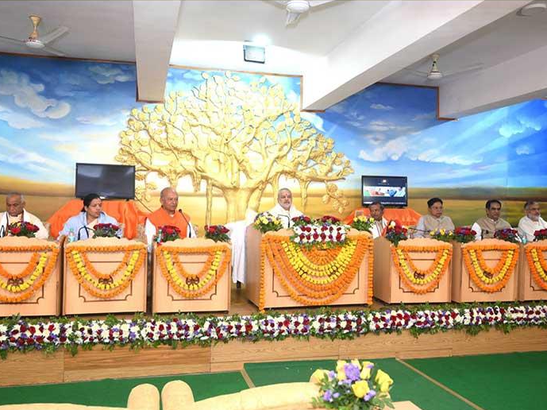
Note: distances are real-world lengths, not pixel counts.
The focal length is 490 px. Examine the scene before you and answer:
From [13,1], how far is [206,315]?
4.30 metres

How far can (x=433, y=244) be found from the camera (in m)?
5.63

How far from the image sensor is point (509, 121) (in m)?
10.5

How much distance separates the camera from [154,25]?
4.95 metres

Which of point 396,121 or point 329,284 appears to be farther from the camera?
point 396,121

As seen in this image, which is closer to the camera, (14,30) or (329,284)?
(329,284)

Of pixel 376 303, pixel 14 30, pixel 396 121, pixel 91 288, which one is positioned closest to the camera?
pixel 91 288

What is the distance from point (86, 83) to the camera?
8.21m

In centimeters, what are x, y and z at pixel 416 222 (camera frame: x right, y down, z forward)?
(263, 31, 905)

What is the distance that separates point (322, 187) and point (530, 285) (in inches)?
166

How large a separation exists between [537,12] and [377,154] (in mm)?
4525

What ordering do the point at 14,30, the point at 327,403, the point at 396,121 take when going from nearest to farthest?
1. the point at 327,403
2. the point at 14,30
3. the point at 396,121

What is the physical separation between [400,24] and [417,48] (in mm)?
343

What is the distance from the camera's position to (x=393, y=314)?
17.6ft

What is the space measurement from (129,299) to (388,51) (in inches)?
157

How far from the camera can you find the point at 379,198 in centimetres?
931

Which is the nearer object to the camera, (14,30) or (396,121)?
(14,30)

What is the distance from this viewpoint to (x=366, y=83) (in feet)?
23.3

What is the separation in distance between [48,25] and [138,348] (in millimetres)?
4499

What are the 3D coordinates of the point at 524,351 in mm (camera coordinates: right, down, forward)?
(2975, 1737, 5839)

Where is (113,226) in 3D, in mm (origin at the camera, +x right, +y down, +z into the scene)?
(-1639, 224, 5062)

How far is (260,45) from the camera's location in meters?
7.50

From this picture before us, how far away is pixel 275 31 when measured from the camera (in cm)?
685
